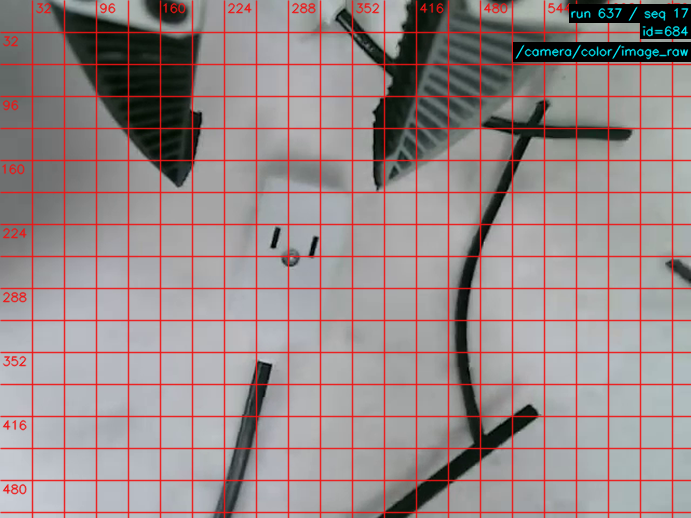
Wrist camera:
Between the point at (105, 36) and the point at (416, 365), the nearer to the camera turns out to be the point at (105, 36).
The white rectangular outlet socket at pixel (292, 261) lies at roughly 16.7 cm from the camera.
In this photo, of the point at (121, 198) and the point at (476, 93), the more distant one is the point at (121, 198).
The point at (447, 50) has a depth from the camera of 8.4 cm.
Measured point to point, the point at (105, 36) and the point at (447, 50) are 5.7 cm apart.
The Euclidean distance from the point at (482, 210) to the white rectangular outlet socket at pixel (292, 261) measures 7.1 cm.
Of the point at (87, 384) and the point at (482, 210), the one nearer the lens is the point at (87, 384).
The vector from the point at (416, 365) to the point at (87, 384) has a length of 10.4 cm.
